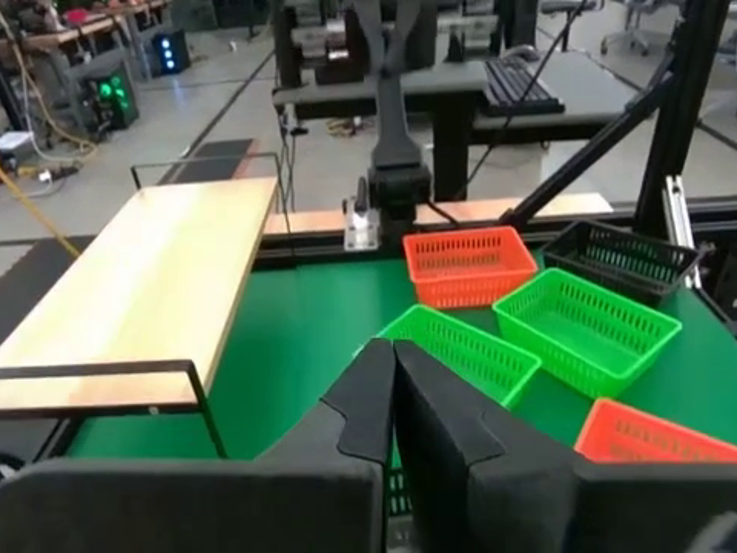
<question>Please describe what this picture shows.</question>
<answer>The picture shows a dark gripper above a green work surface that holds several plastic baskets and a raised light-wood board with black metal rails, with workshop equipment in the background.</answer>
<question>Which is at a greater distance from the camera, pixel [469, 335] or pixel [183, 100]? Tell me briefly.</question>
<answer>It would be pixel [183, 100].</answer>
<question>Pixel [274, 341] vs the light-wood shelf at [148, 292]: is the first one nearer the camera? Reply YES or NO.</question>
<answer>NO</answer>
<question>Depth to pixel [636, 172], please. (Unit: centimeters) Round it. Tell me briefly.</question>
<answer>That's 256 cm.</answer>
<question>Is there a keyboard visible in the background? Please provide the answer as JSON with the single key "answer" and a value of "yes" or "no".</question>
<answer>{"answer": "yes"}</answer>
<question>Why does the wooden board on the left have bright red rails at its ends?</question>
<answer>The rails at the ends of the wooden board are black, not red.</answer>
